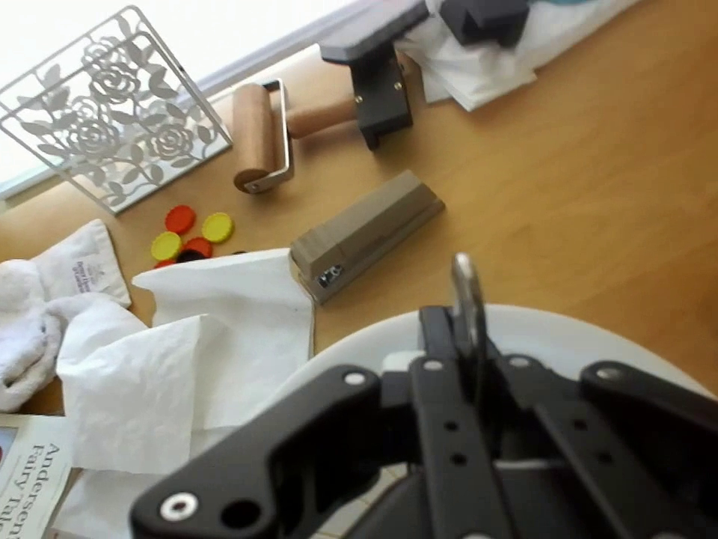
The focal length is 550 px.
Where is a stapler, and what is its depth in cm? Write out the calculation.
Location: (342, 245)
Endpoints: (345, 209), (382, 256)
Size in pixels = sqrt((382 - 345)^2 + (256 - 209)^2) = 60 px
Real size ≈ 5.1 cm
Distance = focal length * real size / size in pixels = 550 * 5.1 / 60 = 46.8 cm
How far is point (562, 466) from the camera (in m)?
0.09
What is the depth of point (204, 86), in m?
0.65
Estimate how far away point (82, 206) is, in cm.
64.0
